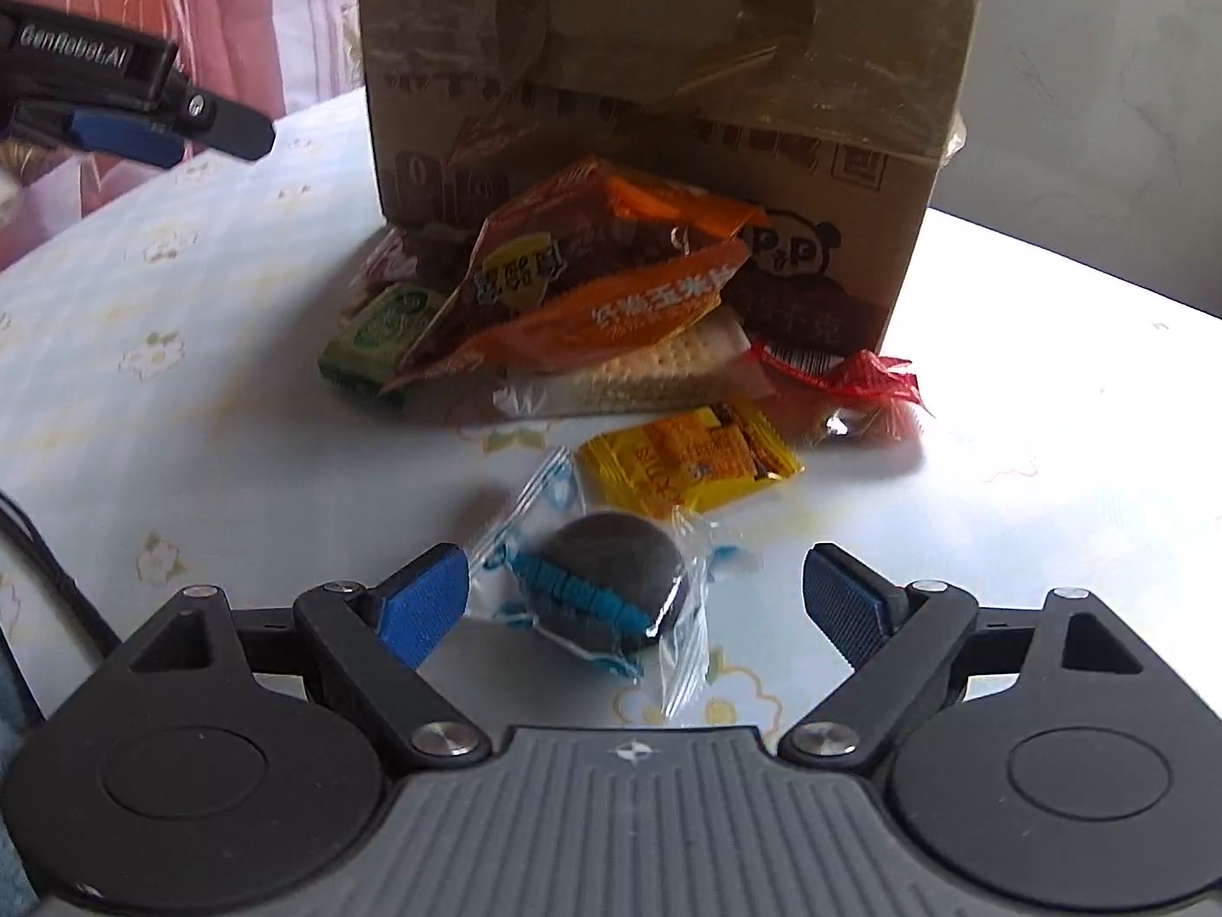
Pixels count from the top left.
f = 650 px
In the image, which direction should the cracker pack be nudged to increase its distance from the green packet at (379, 333), right or left? right
If fog creeps into the image from the bottom edge, which of the green packet at (379, 333) or the wrapped dark cookie is swallowed first? the wrapped dark cookie
If this photo were flipped left to right, which half would the red wrapper appear in, left or right? left
Would cropping away the right half of the photo leave the green packet at (379, 333) in it? yes
If you stood facing the lens, would the red wrapper be on your right compared to the wrapped dark cookie? no
